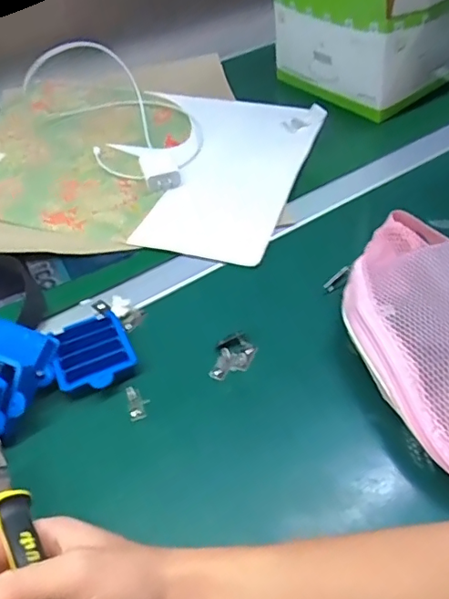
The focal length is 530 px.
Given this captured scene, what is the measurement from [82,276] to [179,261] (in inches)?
3.95

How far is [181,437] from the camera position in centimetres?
40.5

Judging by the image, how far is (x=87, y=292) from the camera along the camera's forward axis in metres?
0.53

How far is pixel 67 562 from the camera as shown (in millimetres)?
267

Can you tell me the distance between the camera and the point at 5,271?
0.54 m

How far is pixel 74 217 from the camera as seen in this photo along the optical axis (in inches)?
23.77

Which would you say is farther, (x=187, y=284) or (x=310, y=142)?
(x=310, y=142)

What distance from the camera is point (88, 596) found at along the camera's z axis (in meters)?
0.26

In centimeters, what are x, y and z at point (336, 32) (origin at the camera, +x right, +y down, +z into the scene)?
(14.1, -33.7, 67.8)

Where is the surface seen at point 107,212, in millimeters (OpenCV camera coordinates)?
(-133, -98, 604)

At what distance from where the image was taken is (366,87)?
0.70 metres

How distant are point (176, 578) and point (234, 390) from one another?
0.17 metres

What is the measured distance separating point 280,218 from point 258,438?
0.887 ft

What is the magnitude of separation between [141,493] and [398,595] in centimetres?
18.6

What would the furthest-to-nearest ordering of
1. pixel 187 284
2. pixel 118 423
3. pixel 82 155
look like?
pixel 82 155, pixel 187 284, pixel 118 423

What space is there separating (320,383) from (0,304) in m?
0.31

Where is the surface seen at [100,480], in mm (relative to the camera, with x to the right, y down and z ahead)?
(-92, 134, 392)

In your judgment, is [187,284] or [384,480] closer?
[384,480]

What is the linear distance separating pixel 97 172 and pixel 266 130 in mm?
236

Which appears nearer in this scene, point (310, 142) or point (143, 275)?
point (143, 275)

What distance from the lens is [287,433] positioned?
40.7 centimetres

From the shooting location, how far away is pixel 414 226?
0.51 metres

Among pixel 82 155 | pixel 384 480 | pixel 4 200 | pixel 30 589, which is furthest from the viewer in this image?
pixel 82 155
